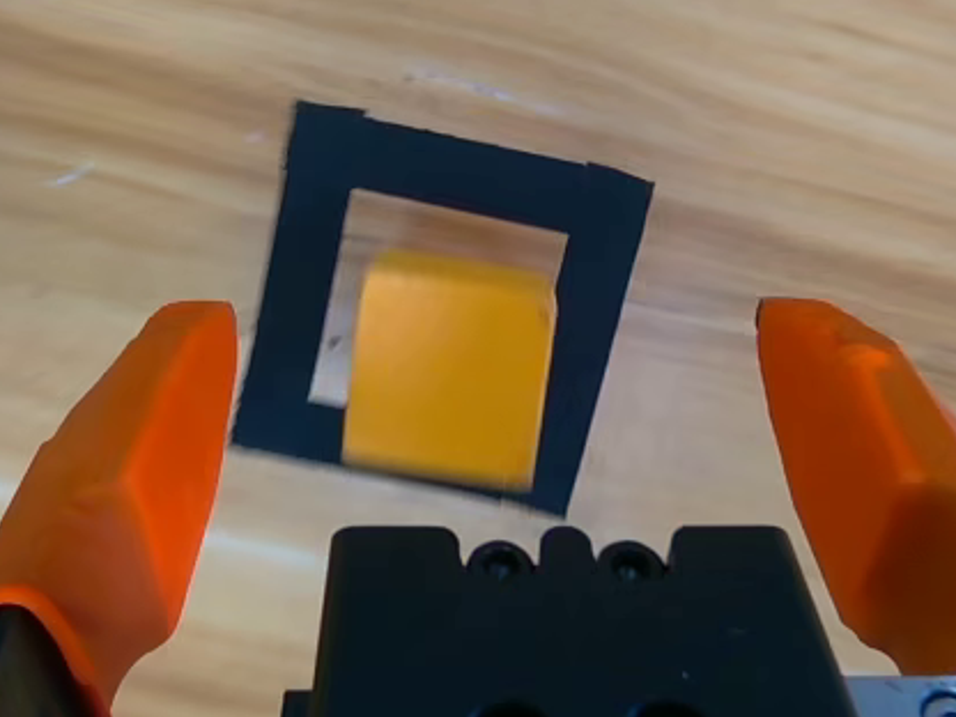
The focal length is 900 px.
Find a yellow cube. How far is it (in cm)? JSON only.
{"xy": [453, 332], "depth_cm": 17.7}
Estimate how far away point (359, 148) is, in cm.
25.3
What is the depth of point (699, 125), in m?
0.251
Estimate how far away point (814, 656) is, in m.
0.071
